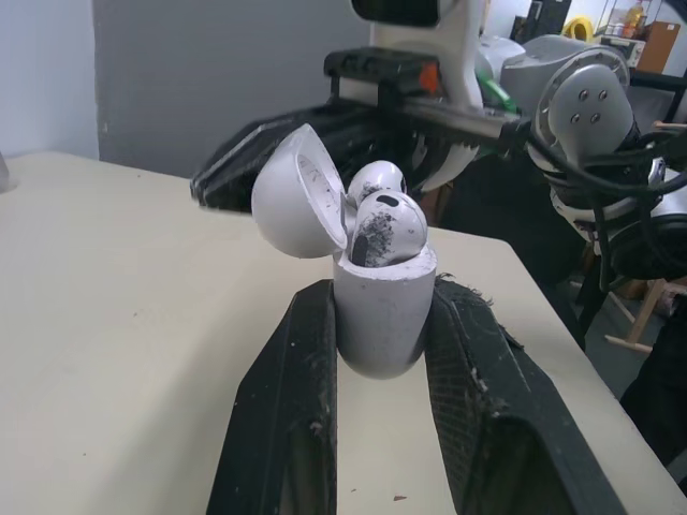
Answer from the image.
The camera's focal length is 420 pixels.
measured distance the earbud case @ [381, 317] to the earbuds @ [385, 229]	1.6 centimetres
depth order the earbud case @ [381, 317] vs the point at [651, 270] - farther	The point at [651, 270]
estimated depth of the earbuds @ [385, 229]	7.8 centimetres
